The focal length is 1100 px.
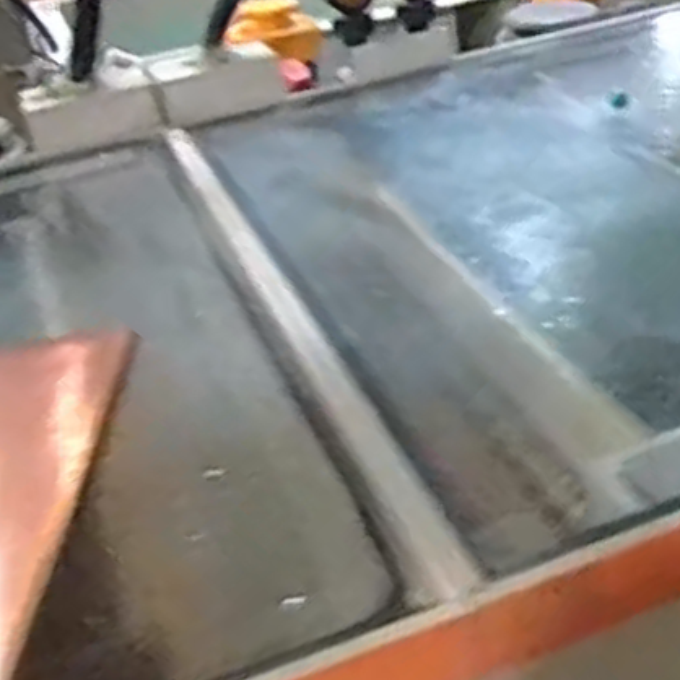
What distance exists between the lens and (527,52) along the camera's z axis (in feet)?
4.723

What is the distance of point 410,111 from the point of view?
1350mm

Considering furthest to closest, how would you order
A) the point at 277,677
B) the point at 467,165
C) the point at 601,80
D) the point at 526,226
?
the point at 601,80, the point at 467,165, the point at 526,226, the point at 277,677

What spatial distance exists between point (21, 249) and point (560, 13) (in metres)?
0.923

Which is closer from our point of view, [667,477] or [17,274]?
[667,477]

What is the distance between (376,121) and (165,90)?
0.268 m

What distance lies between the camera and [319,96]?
1.455m

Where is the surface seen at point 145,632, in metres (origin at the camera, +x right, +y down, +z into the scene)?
(-0.106, 0.162, 0.635)

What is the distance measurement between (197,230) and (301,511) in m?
0.589

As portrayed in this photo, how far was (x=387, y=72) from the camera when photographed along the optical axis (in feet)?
4.944

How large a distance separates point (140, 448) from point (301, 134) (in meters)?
0.668

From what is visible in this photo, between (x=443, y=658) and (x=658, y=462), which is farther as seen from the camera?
(x=658, y=462)

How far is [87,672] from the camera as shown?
60.8 cm

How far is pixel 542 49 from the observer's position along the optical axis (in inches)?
56.76

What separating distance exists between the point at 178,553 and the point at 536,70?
3.209ft

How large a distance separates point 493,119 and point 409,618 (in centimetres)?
84.6

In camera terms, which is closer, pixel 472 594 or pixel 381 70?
pixel 472 594

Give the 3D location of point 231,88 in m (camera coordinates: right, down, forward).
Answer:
(-0.131, -0.309, 1.374)

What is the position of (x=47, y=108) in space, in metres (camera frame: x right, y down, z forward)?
(-0.346, -0.278, 1.366)

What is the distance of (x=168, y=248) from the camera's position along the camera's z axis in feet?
3.931

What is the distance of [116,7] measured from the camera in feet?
9.043

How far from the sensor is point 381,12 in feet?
4.675

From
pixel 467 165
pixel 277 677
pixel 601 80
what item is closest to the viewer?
pixel 277 677
